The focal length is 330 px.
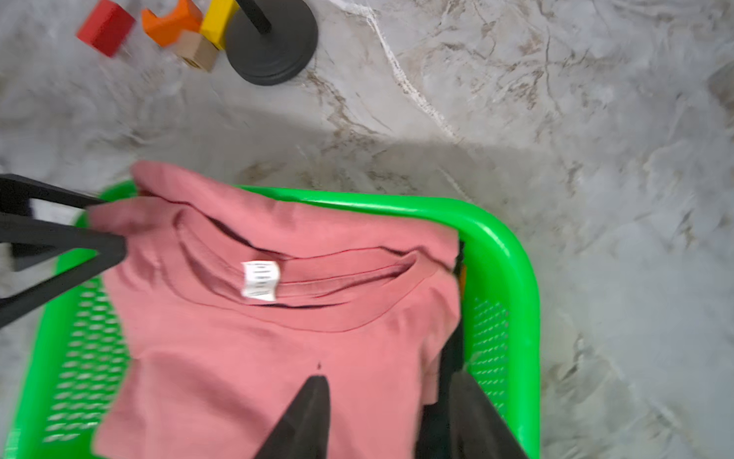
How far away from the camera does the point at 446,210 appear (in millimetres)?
235

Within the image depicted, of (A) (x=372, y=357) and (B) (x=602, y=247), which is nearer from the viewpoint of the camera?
(A) (x=372, y=357)

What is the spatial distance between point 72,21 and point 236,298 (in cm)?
48.1

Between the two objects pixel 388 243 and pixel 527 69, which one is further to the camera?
pixel 527 69

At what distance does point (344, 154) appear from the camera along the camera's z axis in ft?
1.184

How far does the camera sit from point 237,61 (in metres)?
0.385

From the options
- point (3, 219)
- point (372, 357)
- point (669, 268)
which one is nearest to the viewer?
point (3, 219)

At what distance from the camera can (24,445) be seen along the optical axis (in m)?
0.271

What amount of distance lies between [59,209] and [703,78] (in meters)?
0.594

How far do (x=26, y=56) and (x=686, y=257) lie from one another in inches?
31.98

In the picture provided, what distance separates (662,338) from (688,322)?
0.086 ft

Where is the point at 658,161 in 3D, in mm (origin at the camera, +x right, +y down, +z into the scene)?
(282, -61, 297)

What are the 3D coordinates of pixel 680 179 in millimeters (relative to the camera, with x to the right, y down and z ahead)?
(299, -44, 292)

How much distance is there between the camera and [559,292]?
302mm

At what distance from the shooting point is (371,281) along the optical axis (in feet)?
0.814

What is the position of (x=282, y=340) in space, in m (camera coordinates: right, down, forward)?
(-0.064, 0.079, 0.269)

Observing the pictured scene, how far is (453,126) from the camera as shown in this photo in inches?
13.41

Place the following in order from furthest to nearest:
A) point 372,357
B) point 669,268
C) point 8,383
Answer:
1. point 8,383
2. point 669,268
3. point 372,357

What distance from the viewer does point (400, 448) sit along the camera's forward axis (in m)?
0.254

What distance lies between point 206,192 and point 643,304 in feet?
1.241

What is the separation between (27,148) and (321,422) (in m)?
0.567

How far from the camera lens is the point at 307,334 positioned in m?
0.263
